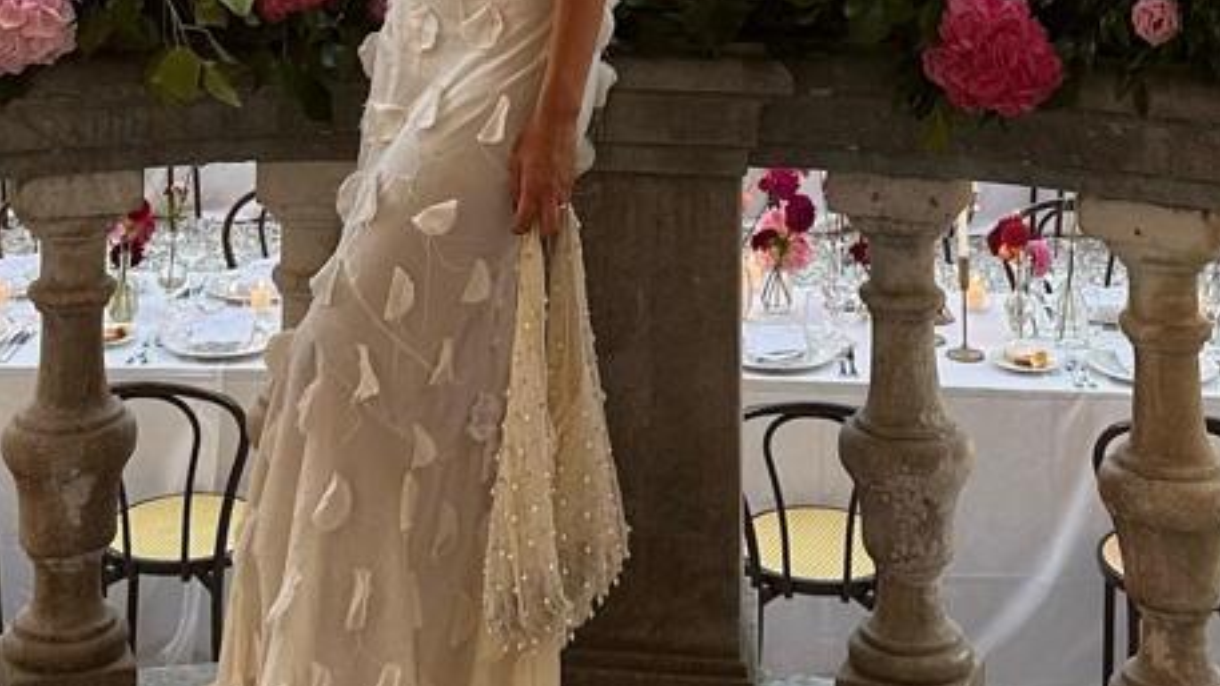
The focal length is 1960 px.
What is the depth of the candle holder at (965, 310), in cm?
478.5
